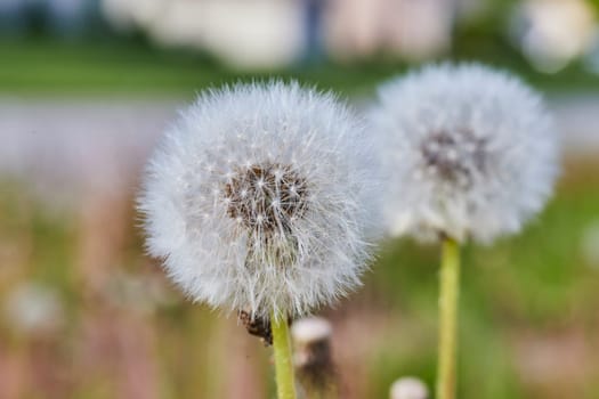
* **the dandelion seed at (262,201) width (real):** 43mm
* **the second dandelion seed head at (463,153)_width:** 46mm
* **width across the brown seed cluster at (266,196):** 15mm
